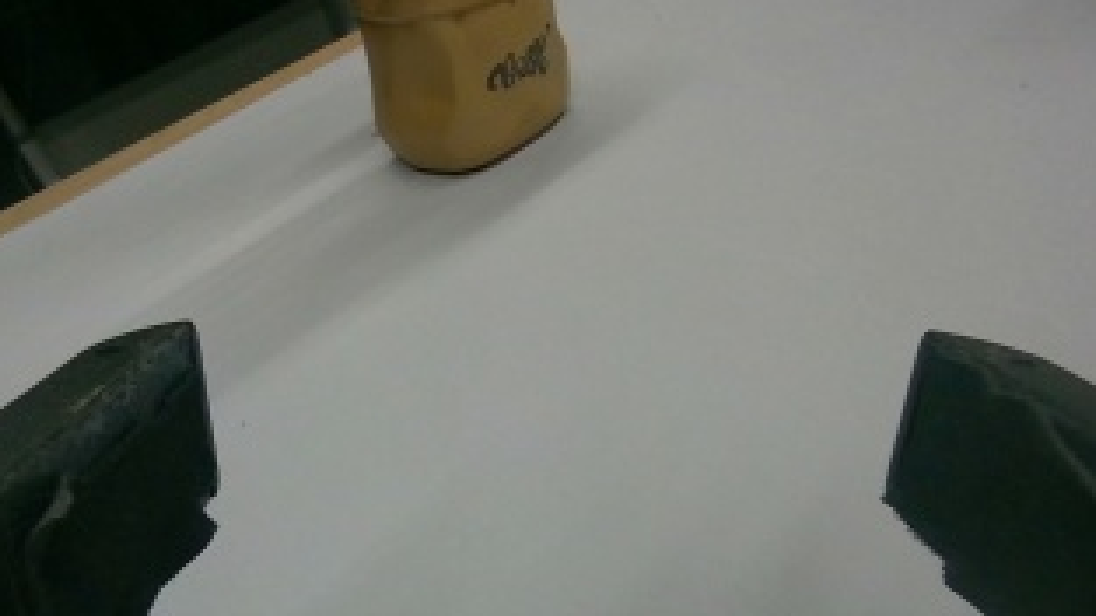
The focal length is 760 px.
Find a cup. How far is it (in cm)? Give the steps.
Position in the image: (467, 64)
Opposite edges: (374, 80), (563, 43)
Size in the image = sqrt((563 - 374)^2 + (80 - 43)^2) = 193 px
Real size ≈ 7.7 cm
Distance = focal length * real size / size in the image = 760 * 7.7 / 193 = 30.3 cm
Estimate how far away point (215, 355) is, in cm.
25.3
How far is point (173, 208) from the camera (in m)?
0.35
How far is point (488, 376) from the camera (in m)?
0.21
